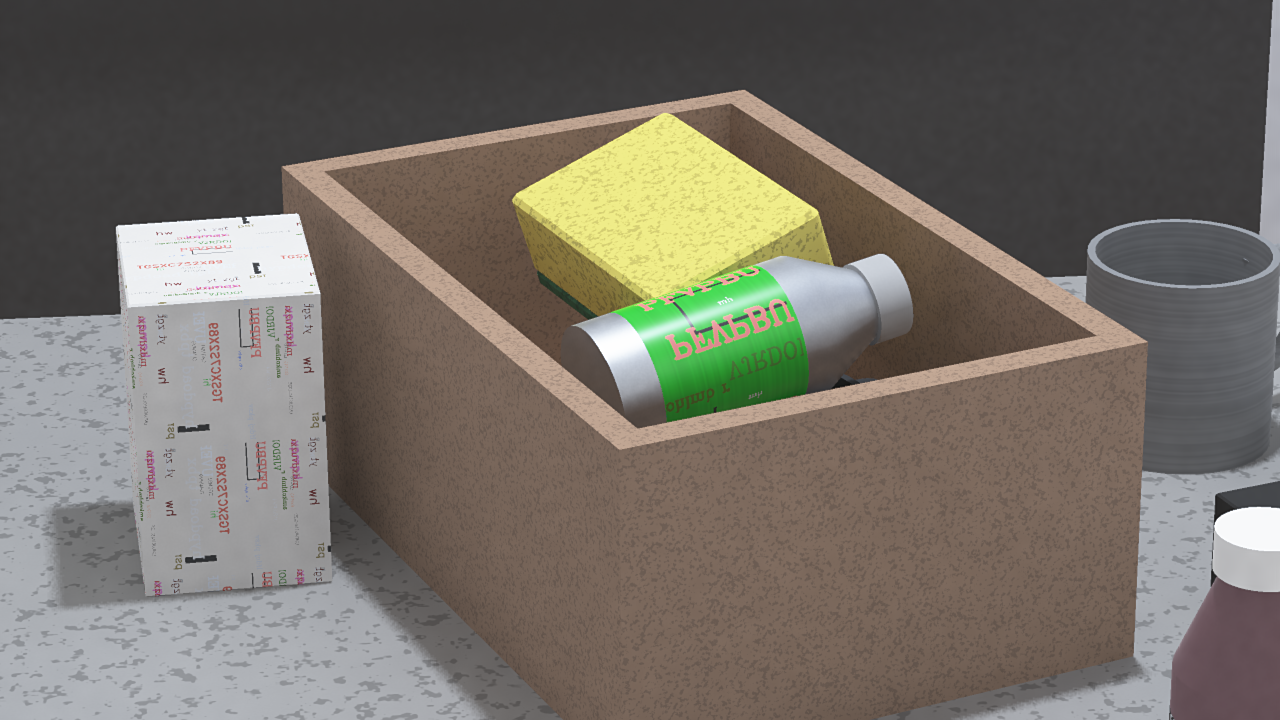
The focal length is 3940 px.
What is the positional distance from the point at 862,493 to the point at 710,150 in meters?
0.20

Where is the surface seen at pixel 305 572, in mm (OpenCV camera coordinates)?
(-123, 78, 1446)

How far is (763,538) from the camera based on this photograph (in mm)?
1301

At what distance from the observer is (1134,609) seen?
1.38m

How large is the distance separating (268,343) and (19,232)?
0.65 m

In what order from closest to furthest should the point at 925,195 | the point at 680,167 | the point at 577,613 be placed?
the point at 577,613 < the point at 680,167 < the point at 925,195

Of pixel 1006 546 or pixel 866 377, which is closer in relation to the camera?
pixel 1006 546

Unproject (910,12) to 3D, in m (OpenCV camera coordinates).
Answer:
(0.139, -0.179, 2.029)

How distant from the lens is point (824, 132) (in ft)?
6.73

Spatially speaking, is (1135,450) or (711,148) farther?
(711,148)

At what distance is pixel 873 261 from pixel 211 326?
9.31 inches

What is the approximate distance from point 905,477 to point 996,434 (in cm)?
3.6

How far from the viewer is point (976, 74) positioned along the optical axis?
2.05 metres

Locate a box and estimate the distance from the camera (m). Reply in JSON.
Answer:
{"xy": [225, 404], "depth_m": 1.416}

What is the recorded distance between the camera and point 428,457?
1424 millimetres

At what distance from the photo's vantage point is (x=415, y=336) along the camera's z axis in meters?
1.41

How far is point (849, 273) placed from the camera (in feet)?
4.54

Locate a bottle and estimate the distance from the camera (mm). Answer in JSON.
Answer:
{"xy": [738, 338], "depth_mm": 1350}

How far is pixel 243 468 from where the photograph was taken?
56.16 inches
